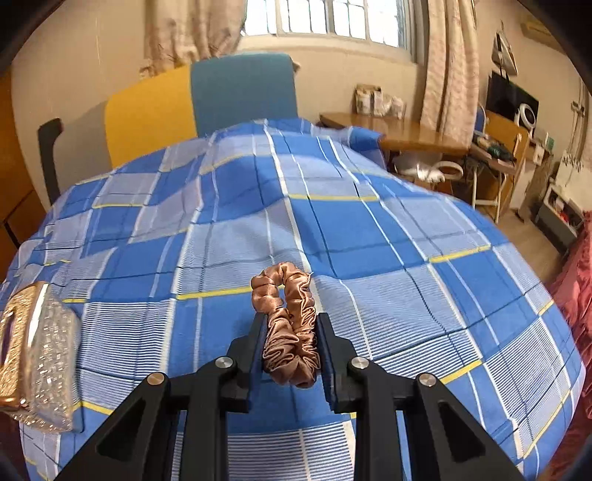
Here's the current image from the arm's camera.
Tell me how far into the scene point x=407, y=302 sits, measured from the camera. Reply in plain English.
Close to 24.0 centimetres.

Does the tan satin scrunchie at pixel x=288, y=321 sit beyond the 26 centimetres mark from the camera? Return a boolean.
False

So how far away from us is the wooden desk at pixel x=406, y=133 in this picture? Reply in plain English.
The wooden desk at pixel x=406, y=133 sits about 74.5 centimetres away.

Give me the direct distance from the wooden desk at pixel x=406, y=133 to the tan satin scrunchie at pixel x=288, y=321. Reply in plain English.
96.6 centimetres or so.

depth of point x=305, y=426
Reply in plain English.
15.8 centimetres or so.

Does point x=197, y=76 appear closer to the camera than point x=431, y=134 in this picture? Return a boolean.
True

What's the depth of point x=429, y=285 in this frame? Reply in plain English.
Approximately 25.6 centimetres.

